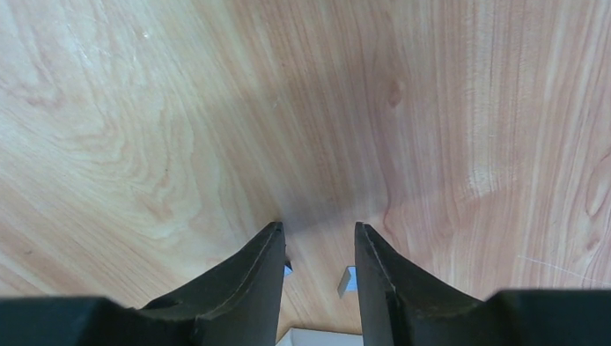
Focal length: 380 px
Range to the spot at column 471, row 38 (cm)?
about 12.2 centimetres

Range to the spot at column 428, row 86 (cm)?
about 12.9 centimetres

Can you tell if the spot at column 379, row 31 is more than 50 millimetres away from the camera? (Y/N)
Y

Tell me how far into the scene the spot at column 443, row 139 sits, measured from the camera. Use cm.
about 14.4 centimetres

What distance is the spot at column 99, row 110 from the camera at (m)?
about 0.109 metres

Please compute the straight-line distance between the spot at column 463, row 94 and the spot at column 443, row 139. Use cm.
about 1.9 centimetres

